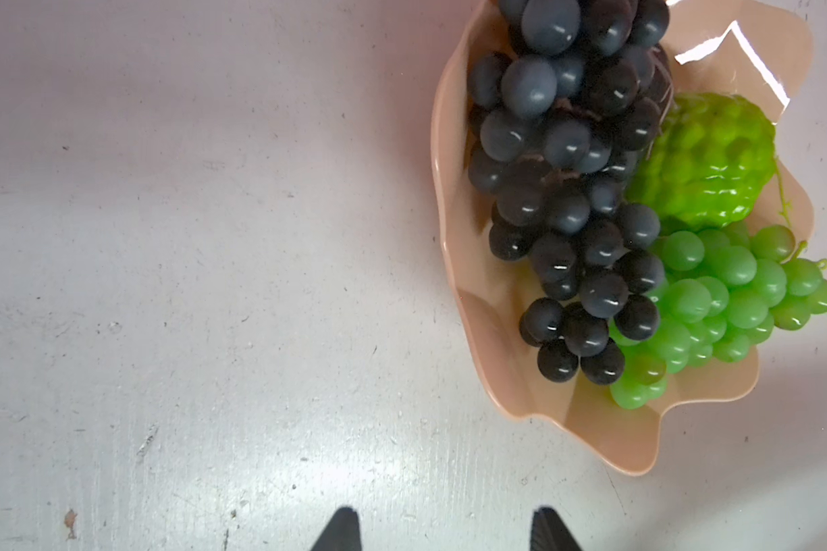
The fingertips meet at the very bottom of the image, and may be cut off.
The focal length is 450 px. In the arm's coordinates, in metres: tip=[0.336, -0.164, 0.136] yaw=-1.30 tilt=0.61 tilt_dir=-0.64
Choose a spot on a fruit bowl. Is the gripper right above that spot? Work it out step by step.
Fruit bowl: pixel (740, 48)
Spot straight below the gripper: (303, 373)
Error right in the image ≈ 0.227 m
Error up in the image ≈ 0.153 m
Image right, in the arm's axes = (cos(yaw), sin(yaw)) = (cos(-1.30), sin(-1.30)) = (0.267, -0.964)
Image up, in the arm's axes = (-sin(yaw), cos(yaw)) = (0.964, 0.267)
Move = error right · image right + error up · image up = 0.227 · (0.267, -0.964) + 0.153 · (0.964, 0.267) = (0.208, -0.178) m
Target = tip + move = (0.336, -0.164) + (0.208, -0.178) = (0.544, -0.342) m
Length of the move = √(0.208² + (-0.178)²) = 0.274 m
Lined up (within 0.02 m)? 0.274 ≥ 0.02, so no
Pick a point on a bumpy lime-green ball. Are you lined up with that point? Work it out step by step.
Bumpy lime-green ball: pixel (708, 166)
Spot straight below the gripper: (303, 373)
Error right in the image ≈ 0.171 m
Error up in the image ≈ 0.088 m
Image right, in the arm's axes = (cos(yaw), sin(yaw)) = (cos(-1.30), sin(-1.30)) = (0.267, -0.964)
Image up, in the arm's axes = (-sin(yaw), cos(yaw)) = (0.964, 0.267)
Move = error right · image right + error up · image up = 0.171 · (0.267, -0.964) + 0.088 · (0.964, 0.267) = (0.130, -0.141) m
Target = tip + move = (0.336, -0.164) + (0.130, -0.141) = (0.466, -0.305) m
Length of the move = √(0.130² + (-0.141)²) = 0.192 m
Lined up (within 0.02 m)? 0.192 ≥ 0.02, so no
